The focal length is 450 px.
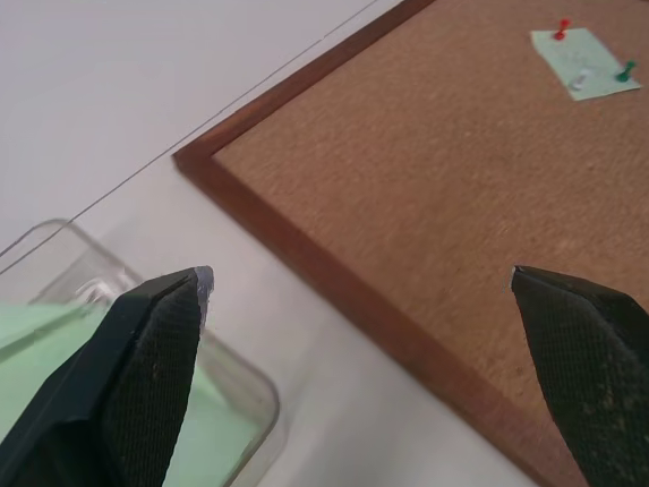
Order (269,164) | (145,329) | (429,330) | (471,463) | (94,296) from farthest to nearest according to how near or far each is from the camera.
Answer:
(269,164)
(94,296)
(429,330)
(471,463)
(145,329)

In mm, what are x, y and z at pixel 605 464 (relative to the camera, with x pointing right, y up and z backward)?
(44, -35, -70)

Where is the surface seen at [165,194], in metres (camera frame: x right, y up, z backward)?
(-0.102, 0.032, -0.287)

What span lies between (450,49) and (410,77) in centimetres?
4.7

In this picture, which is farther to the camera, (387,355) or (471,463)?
(387,355)

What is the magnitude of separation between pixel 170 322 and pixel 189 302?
13 mm

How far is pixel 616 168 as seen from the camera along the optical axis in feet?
0.902

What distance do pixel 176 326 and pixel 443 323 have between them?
168 millimetres

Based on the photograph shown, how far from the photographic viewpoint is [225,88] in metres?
0.342

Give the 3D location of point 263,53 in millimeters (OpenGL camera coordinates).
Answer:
(-50, 156, -365)

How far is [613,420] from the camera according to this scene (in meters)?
0.068

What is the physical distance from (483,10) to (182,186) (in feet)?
0.926

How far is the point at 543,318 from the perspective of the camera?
0.300 feet

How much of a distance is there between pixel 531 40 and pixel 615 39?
66 millimetres

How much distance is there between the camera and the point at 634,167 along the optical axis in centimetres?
27.5

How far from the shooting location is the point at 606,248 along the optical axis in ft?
0.806

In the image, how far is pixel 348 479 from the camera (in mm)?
202

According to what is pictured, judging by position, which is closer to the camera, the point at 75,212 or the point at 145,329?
the point at 145,329

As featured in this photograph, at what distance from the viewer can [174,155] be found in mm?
286

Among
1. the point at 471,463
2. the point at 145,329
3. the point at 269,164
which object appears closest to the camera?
the point at 145,329

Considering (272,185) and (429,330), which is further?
(272,185)

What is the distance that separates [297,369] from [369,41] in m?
0.255

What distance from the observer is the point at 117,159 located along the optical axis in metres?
0.306
